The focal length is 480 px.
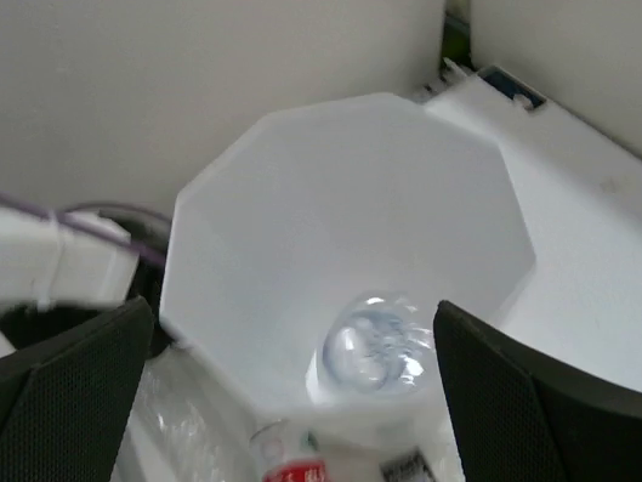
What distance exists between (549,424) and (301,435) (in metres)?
0.455

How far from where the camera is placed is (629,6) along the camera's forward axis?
0.506m

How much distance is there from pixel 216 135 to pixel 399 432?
45.6cm

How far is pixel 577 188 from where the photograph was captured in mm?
597

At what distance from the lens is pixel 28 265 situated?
1.001ft

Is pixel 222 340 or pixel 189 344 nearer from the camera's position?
pixel 189 344

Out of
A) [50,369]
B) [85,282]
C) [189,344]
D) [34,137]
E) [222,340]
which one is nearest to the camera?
[50,369]

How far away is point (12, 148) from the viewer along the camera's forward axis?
52.5 cm

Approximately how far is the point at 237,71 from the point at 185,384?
0.394 m

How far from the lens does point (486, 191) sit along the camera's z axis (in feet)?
0.975

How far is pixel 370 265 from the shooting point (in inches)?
18.02

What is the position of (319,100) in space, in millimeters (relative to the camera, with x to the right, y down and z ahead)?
(-2, -211, 721)

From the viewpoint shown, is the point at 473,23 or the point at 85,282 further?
the point at 473,23

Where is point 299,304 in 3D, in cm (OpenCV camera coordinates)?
(-2.1, 6.2, 46.2)

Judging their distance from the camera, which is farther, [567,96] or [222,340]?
[567,96]

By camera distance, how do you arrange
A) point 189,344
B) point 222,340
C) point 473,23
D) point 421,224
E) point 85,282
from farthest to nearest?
point 473,23 > point 421,224 > point 85,282 > point 222,340 > point 189,344

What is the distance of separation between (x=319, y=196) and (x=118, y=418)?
301mm

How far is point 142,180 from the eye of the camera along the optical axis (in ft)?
2.128

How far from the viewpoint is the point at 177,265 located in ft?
1.000

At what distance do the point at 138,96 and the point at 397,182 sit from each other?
0.355 m

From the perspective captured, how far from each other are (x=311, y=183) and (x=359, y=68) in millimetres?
392

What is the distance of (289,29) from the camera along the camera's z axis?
2.005 feet

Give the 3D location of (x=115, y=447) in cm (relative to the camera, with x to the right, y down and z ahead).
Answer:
(-5.4, 5.5, 12.2)
